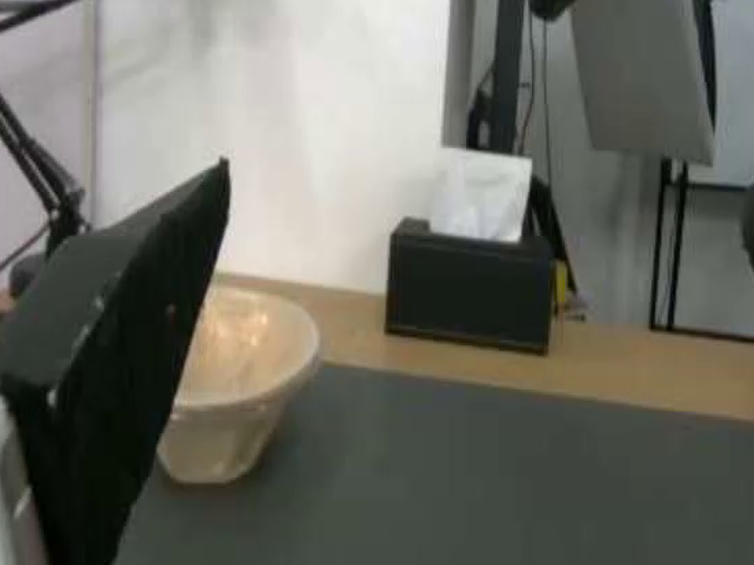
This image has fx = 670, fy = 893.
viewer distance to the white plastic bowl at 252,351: 58.4 cm.
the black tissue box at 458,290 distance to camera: 79.2 cm.
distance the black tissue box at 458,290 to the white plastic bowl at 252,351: 28.2 cm.
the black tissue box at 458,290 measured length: 19.4 cm.
